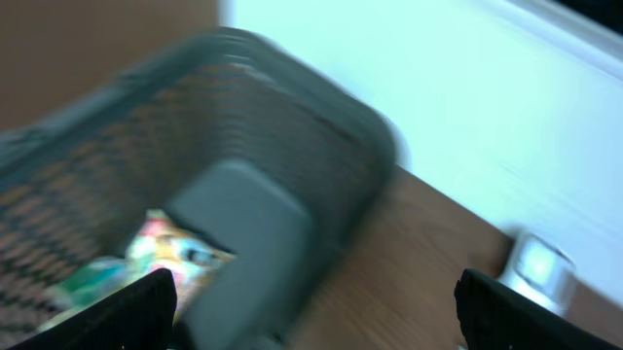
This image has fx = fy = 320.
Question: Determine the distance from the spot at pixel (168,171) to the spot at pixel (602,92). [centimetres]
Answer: I'd say 58.9 centimetres.

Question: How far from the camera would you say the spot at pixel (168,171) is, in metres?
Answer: Estimated at 0.449 metres.

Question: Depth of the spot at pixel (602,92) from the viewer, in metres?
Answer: Maybe 0.404 metres.

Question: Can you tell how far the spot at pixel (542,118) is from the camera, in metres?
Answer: The spot at pixel (542,118) sits about 0.465 metres away.

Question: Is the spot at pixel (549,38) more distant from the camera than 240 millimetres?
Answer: Yep.

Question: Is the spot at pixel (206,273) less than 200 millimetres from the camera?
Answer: Nope.

